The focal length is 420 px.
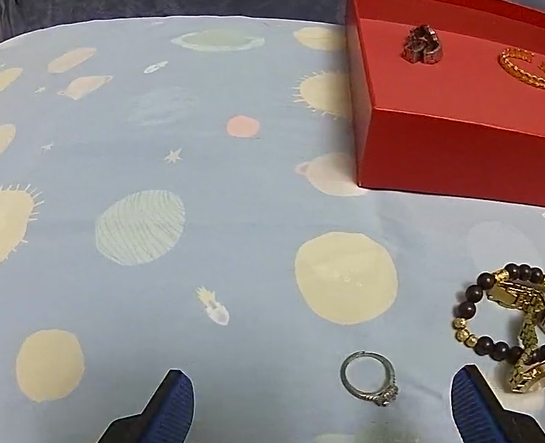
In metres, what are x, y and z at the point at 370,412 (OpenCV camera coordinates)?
(0.035, 0.070, 0.142)

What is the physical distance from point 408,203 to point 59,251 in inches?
6.99

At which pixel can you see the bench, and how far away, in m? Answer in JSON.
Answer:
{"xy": [48, 246], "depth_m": 0.193}

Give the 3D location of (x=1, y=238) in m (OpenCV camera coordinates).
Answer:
(-0.149, 0.005, 0.197)

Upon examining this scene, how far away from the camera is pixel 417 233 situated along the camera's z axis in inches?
7.72

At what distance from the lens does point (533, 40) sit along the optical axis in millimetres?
343

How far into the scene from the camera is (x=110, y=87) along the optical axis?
11.24 inches

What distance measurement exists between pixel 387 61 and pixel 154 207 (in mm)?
214

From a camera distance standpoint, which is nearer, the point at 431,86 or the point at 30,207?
the point at 30,207

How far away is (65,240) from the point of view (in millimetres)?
195

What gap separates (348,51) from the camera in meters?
0.303

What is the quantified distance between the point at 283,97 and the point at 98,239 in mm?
148

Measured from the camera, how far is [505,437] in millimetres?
71

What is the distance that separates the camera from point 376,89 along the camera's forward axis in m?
0.279

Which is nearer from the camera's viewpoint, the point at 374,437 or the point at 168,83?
the point at 374,437

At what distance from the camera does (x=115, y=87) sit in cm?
28.6

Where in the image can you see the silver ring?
(368, 378)

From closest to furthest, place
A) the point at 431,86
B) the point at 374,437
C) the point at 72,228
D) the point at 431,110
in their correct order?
the point at 374,437 → the point at 72,228 → the point at 431,110 → the point at 431,86

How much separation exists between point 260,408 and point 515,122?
259mm
